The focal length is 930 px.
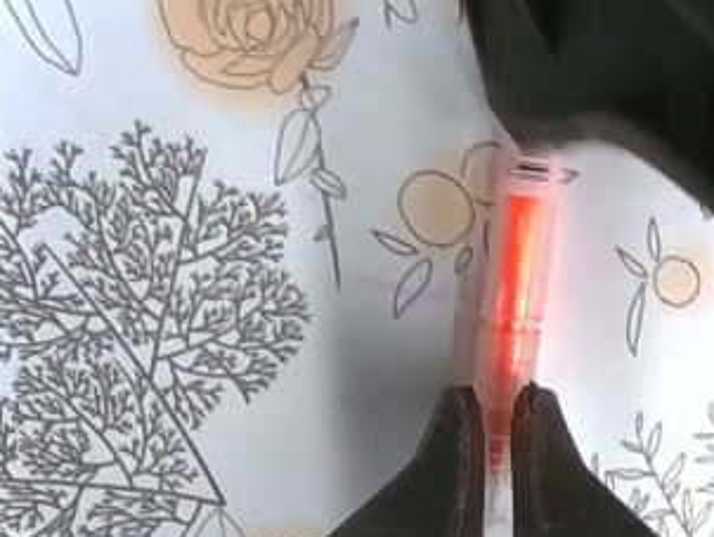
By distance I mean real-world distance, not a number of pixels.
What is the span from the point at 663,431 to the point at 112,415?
9.1cm

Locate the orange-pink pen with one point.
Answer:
(516, 270)

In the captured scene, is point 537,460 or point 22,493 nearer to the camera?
point 537,460

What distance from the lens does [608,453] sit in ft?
0.504

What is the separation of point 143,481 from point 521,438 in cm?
6.9

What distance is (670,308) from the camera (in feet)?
0.494

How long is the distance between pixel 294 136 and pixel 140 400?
0.161 feet

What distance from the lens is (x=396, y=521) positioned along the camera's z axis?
0.091 m

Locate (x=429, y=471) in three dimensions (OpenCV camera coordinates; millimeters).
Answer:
(8, 23, 105)

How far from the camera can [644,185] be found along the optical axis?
0.148 metres

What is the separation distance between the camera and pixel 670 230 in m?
0.149

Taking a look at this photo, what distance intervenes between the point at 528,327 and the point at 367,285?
27 mm

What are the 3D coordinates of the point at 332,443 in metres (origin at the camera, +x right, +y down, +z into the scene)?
(-0.004, 0.029, 0.155)

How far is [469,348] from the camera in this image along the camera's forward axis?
15.2cm

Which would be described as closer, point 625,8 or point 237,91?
point 625,8

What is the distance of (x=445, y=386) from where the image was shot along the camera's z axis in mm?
153

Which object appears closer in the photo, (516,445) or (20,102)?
(516,445)

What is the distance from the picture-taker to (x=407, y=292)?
152 millimetres
